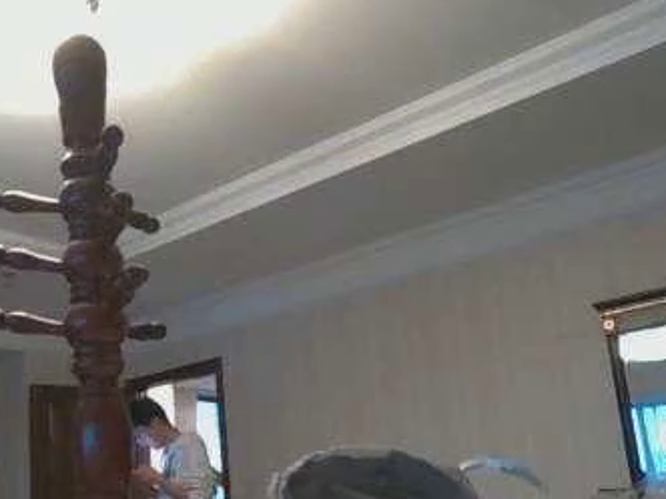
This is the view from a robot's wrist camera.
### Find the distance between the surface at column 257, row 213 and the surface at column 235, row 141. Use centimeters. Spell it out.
fifty-four centimetres

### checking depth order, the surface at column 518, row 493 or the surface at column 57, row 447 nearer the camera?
the surface at column 518, row 493

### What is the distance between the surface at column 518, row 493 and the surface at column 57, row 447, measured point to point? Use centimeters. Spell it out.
two hundred ninety-three centimetres

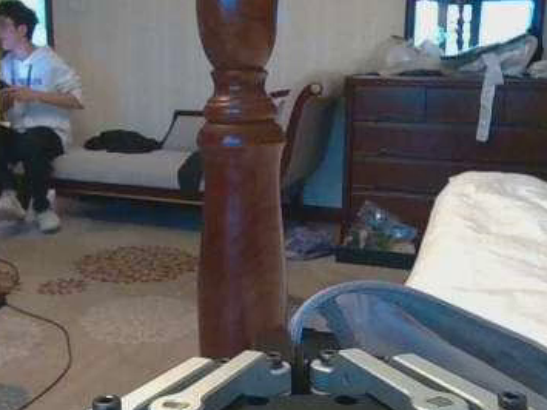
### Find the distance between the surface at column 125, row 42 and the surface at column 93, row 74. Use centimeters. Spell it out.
thirty-three centimetres

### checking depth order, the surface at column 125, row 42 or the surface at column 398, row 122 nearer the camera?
the surface at column 398, row 122

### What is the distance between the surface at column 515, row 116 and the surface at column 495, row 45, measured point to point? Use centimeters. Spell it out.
thirty-six centimetres

